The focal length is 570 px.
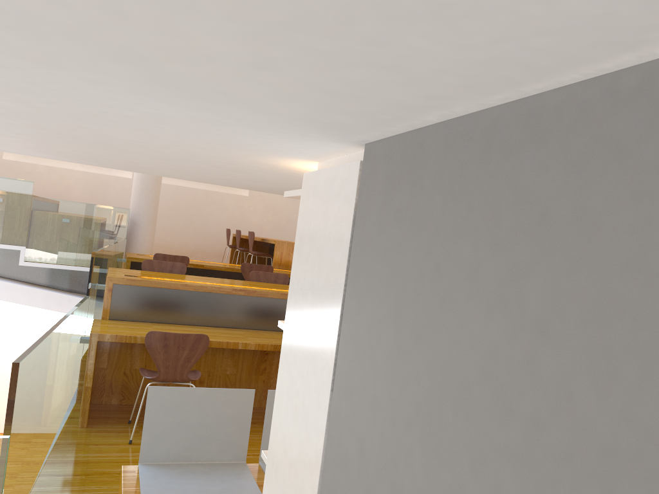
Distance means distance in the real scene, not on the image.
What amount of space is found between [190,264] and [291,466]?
5.65 meters

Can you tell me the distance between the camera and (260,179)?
196 cm

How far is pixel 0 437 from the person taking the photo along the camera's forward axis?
6.94 feet

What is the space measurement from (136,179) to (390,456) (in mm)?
8719

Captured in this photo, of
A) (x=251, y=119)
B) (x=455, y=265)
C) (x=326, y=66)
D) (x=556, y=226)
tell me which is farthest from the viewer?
(x=251, y=119)

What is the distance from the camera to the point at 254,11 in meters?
0.48

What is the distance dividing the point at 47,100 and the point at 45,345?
1.93m

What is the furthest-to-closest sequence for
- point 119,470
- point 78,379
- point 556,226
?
point 78,379
point 119,470
point 556,226

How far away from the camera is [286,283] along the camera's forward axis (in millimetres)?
5489

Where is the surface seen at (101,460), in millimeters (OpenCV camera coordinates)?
(-1267, 1185, 3169)

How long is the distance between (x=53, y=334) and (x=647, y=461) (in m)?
2.84

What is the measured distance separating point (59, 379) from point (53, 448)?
0.43 meters

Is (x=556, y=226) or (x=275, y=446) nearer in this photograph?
(x=556, y=226)

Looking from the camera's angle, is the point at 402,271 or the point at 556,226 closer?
the point at 556,226

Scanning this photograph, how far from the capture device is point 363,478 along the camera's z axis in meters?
0.88

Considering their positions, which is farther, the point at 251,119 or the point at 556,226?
the point at 251,119

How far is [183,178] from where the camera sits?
93.4 inches

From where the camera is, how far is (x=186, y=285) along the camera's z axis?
4299 millimetres

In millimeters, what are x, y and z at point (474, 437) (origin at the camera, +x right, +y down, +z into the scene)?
(162, 213, 638)

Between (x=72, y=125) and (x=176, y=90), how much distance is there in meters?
0.59

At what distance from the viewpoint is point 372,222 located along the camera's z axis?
96cm

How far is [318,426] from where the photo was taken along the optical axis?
1.09m

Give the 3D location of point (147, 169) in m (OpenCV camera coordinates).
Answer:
(-0.69, -0.29, 2.16)
